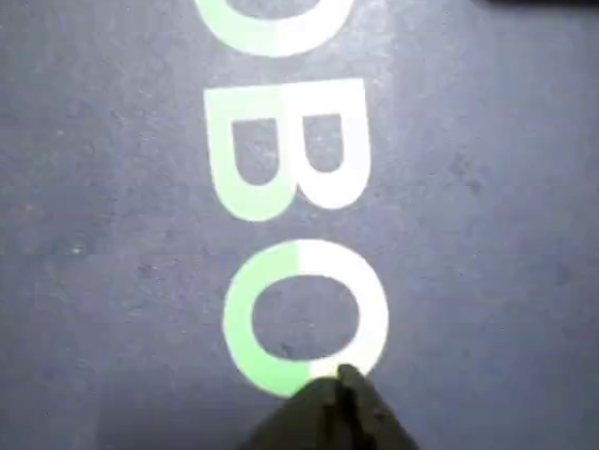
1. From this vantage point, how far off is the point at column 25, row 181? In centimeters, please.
8.7 centimeters.
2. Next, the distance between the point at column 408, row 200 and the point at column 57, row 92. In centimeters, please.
9.1 centimeters.
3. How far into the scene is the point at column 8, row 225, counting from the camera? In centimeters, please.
8.6 centimeters.
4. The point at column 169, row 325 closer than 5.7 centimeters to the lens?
No.
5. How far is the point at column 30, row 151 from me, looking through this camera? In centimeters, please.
8.7 centimeters.
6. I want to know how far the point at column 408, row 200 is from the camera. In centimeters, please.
9.8 centimeters.
